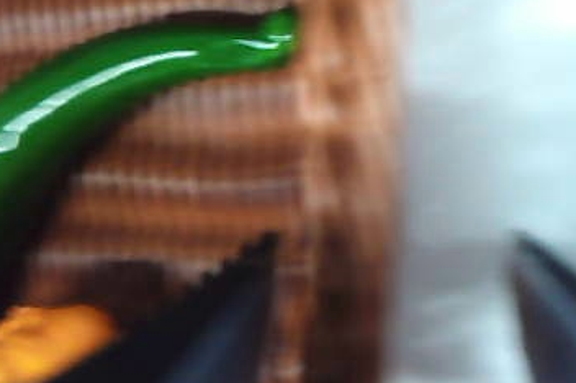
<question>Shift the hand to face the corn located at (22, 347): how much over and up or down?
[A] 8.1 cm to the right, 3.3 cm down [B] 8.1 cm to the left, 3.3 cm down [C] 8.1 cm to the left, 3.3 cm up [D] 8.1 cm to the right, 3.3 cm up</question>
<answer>B</answer>
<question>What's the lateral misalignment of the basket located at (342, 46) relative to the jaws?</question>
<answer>1.0 cm to the left</answer>
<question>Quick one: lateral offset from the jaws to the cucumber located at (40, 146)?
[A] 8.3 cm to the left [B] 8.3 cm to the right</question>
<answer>A</answer>
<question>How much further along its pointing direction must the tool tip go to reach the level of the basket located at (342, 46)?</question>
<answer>1.5 cm</answer>
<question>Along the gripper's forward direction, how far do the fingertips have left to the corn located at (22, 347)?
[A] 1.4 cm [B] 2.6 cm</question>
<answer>B</answer>
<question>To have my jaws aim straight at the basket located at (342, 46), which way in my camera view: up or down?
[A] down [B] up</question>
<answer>B</answer>
